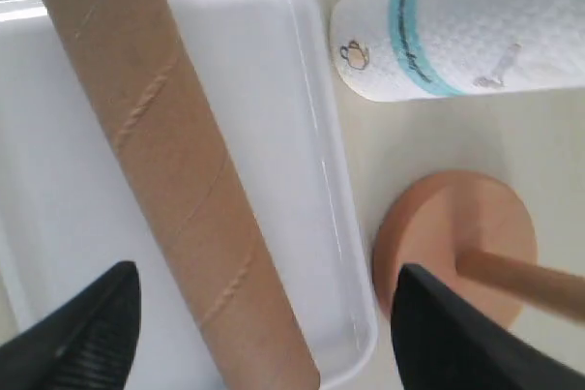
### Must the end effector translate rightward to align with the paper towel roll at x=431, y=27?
yes

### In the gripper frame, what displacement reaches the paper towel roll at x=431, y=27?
7.4 cm right; 5.7 cm up; 12.5 cm forward

